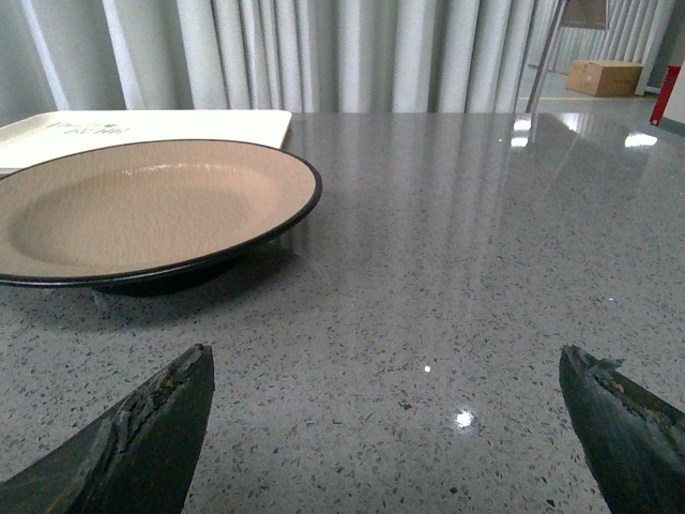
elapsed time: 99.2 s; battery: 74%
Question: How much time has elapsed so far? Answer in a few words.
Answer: 99.2 s

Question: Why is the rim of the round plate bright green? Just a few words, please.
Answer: It isn't green; the rim is black.

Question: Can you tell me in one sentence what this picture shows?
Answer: A beige plate with a black rim sits on a shiny speckled grey surface in front of a flat cream item, with pale curtains behind and two dark gripper fingers at the lower edges.

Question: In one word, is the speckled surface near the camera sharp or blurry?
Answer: Sharp

Question: Would you say the cream tray at (138,124) lies more than 100 centimetres from where the camera is?
Answer: No

Question: Work out how far the beige plate at (138,203) is from the camera's viewpoint. Report lengths in cm. Just the number.
Answer: 32.8

